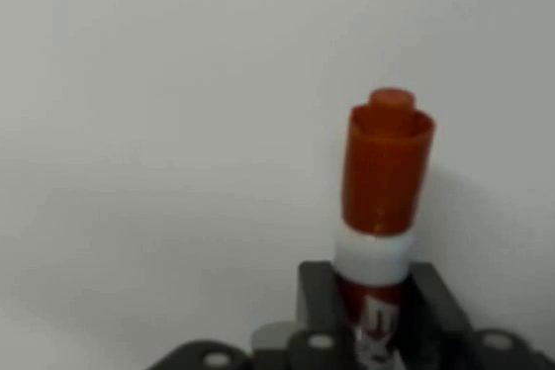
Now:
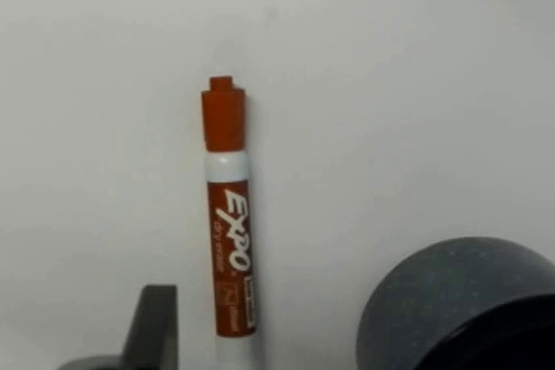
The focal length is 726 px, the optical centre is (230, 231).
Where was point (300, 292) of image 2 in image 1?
out of view
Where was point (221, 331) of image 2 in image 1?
out of view
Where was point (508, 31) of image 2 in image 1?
out of view
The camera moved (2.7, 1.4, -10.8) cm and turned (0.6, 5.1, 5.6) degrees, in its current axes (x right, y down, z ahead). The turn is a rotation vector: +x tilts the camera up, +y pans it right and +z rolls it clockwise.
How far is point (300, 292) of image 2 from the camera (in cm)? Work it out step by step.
Same point in image 1: out of view, so can't triangulate
Depth ≈ 30.6 cm
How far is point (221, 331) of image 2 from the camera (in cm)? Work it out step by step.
Same point in image 1: out of view, so can't triangulate
Depth ≈ 30.3 cm
